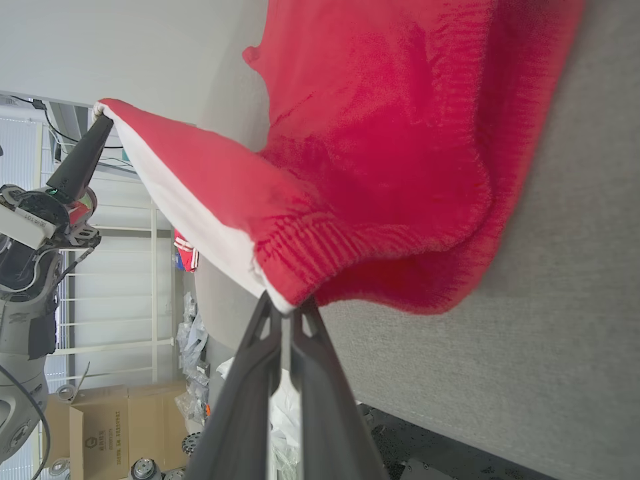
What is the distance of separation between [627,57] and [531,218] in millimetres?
55

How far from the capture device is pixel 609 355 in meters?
0.110

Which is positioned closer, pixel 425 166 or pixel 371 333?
pixel 425 166

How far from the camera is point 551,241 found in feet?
0.402

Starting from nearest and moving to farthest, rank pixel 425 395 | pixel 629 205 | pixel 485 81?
pixel 629 205 < pixel 485 81 < pixel 425 395

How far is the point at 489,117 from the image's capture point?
0.443 feet

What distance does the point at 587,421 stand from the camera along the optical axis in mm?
116

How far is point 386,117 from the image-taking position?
0.169 metres

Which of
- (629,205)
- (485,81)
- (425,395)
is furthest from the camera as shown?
(425,395)

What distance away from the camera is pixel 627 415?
107 mm

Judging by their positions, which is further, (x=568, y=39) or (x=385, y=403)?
(x=385, y=403)

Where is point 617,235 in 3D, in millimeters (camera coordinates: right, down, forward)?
(89, -1, 107)

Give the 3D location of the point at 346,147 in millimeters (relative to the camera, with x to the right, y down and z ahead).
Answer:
(15, -53, 190)

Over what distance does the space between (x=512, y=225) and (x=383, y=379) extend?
0.113 meters

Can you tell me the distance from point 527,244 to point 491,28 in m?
0.080

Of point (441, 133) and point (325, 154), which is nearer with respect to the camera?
point (441, 133)

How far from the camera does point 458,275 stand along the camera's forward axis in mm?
137

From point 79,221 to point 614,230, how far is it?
36.9 cm

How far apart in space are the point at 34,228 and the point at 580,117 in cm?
34.8

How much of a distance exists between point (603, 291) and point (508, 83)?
7.8cm

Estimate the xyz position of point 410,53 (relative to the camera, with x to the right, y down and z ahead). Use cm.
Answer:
(4.1, -8.5, 15.5)

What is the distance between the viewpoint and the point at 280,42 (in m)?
0.284

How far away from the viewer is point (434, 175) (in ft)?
0.491
